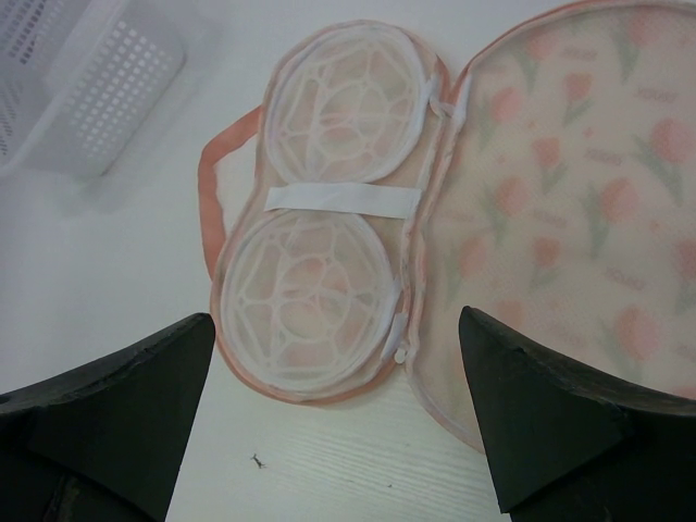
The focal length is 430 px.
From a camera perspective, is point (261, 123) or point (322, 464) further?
point (261, 123)

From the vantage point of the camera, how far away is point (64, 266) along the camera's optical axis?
526mm

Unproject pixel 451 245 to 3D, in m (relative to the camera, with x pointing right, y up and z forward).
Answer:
(0.073, 0.014, 0.307)

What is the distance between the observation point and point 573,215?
0.902ft

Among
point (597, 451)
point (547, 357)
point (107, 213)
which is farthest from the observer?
point (107, 213)

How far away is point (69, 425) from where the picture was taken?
7.3 cm

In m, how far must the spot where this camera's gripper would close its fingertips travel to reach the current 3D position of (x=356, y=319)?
0.16

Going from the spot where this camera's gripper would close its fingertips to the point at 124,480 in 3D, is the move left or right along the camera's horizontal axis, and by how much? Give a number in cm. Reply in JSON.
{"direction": "left", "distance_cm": 4.3}

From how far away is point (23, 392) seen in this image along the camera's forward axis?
0.268ft

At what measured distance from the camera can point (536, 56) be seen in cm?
30.7

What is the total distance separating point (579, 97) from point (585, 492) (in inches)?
11.37

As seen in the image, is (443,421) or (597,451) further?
(443,421)

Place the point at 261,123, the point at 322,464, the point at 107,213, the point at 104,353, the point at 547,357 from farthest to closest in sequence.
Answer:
the point at 107,213
the point at 104,353
the point at 261,123
the point at 322,464
the point at 547,357

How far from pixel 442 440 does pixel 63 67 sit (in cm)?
70.6

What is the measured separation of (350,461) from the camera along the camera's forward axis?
0.31 meters

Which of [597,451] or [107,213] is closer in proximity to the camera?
[597,451]

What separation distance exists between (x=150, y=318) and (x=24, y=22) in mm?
498

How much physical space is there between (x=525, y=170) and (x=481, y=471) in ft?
0.66

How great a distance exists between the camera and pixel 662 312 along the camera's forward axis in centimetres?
24.3

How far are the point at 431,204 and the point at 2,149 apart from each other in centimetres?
51.2

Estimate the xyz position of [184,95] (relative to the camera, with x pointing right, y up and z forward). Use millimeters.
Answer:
(-189, 193, 487)

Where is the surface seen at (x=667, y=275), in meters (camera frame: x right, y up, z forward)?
(0.183, -0.007, 0.245)

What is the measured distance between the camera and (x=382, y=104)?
1.083ft

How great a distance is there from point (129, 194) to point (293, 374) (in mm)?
313

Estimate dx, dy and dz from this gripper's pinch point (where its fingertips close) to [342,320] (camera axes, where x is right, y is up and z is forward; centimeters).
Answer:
(-0.1, -2.1, 15.9)

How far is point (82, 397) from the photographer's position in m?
0.08

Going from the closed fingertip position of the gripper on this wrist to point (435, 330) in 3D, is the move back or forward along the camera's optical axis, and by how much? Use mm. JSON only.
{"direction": "forward", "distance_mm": 152}
